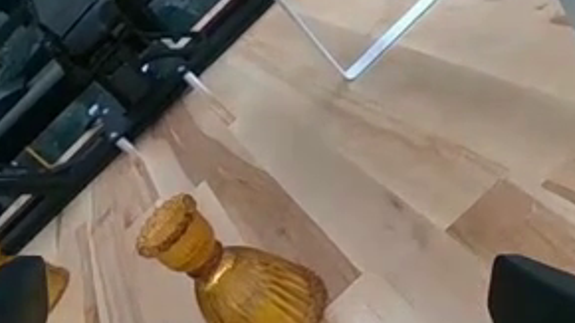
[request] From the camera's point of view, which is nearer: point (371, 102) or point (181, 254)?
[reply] point (181, 254)
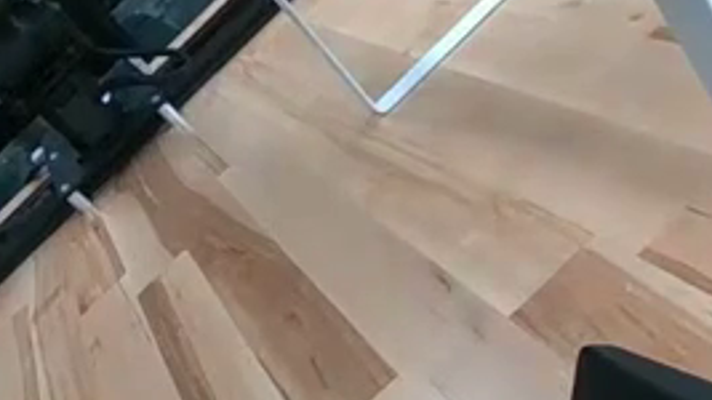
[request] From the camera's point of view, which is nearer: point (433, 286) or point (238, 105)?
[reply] point (433, 286)
